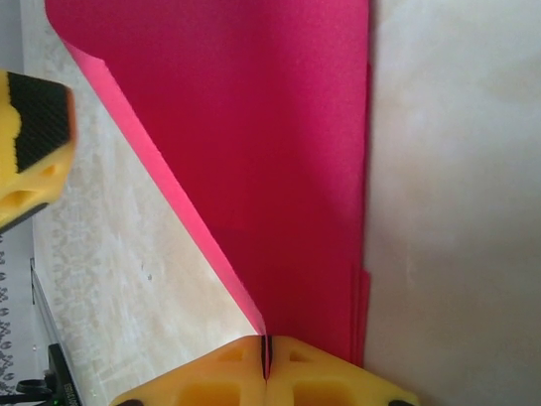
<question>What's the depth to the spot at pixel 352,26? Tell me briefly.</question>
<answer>The depth of the spot at pixel 352,26 is 7.3 cm.</answer>
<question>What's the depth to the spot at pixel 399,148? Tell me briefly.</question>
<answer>The depth of the spot at pixel 399,148 is 7.0 cm.</answer>
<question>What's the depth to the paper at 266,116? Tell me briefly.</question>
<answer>The depth of the paper at 266,116 is 8.2 cm.</answer>
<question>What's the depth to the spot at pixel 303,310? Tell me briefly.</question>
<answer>The depth of the spot at pixel 303,310 is 8.6 cm.</answer>
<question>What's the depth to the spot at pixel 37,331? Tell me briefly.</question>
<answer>The depth of the spot at pixel 37,331 is 58.1 cm.</answer>
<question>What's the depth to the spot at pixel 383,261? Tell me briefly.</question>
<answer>The depth of the spot at pixel 383,261 is 7.4 cm.</answer>
